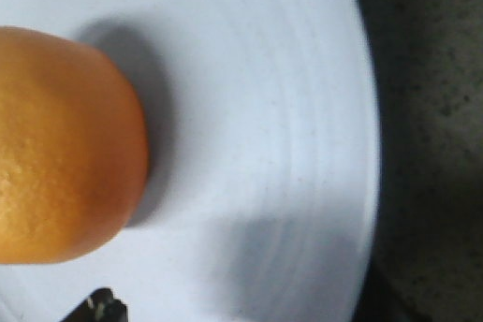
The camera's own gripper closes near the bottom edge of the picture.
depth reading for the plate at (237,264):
6 in
